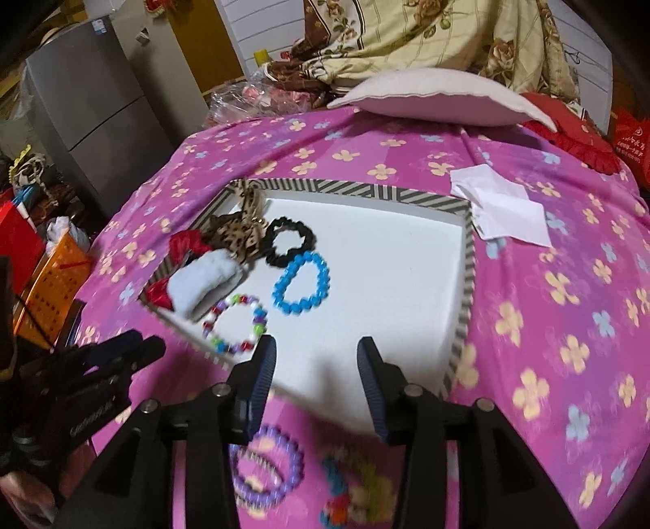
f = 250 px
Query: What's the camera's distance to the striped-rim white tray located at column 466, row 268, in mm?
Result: 186
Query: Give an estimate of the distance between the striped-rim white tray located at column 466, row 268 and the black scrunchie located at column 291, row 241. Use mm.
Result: 192
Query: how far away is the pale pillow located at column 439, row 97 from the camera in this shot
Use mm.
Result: 295
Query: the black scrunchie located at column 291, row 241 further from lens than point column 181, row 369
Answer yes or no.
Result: yes
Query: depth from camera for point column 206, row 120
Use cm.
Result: 84.7
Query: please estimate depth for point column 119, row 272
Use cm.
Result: 35.5
